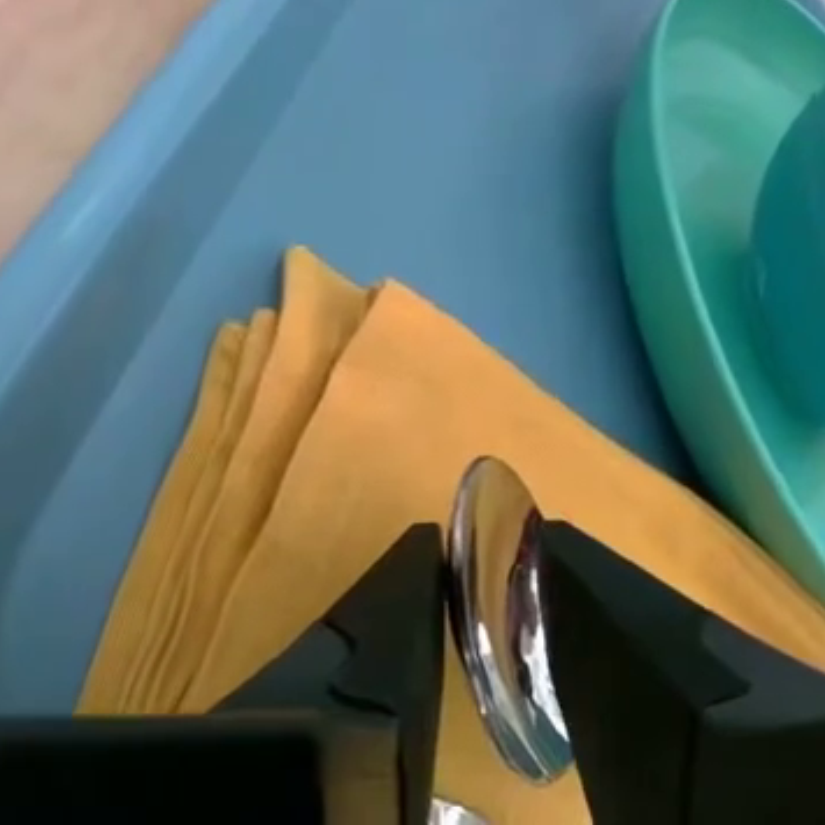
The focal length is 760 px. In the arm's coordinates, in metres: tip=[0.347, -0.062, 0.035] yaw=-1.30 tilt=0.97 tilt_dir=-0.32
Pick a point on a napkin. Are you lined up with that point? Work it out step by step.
Napkin: pixel (342, 426)
Where the gripper would land if it went straight down: (336, 585)
Error right in the image ≈ -0.009 m
Error up in the image ≈ 0.024 m
Image right, in the arm's axes = (cos(yaw), sin(yaw)) = (cos(-1.30), sin(-1.30)) = (0.267, -0.964)
Image up, in the arm's axes = (-sin(yaw), cos(yaw)) = (0.964, 0.267)
Move = error right · image right + error up · image up = -0.009 · (0.267, -0.964) + 0.024 · (0.964, 0.267) = (0.021, 0.015) m
Goal = tip + move = (0.347, -0.062) + (0.021, 0.015) = (0.368, -0.047) m
Length of the move = √(0.021² + 0.015²) = 0.026 m
Lined up (within 0.02 m)? 0.026 ≥ 0.02, so no
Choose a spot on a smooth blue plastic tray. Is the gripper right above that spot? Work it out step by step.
Smooth blue plastic tray: pixel (368, 124)
Where the gripper would land if it went straight down: (336, 585)
Error right in the image ≈ 0.003 m
Error up in the image ≈ 0.110 m
Image right, in the arm's axes = (cos(yaw), sin(yaw)) = (cos(-1.30), sin(-1.30)) = (0.267, -0.964)
Image up, in the arm's axes = (-sin(yaw), cos(yaw)) = (0.964, 0.267)
Move = error right · image right + error up · image up = 0.003 · (0.267, -0.964) + 0.110 · (0.964, 0.267) = (0.107, 0.026) m
Goal = tip + move = (0.347, -0.062) + (0.107, 0.026) = (0.454, -0.036) m
Length of the move = √(0.107² + 0.026²) = 0.110 m
Lined up (within 0.02 m)? 0.110 ≥ 0.02, so no
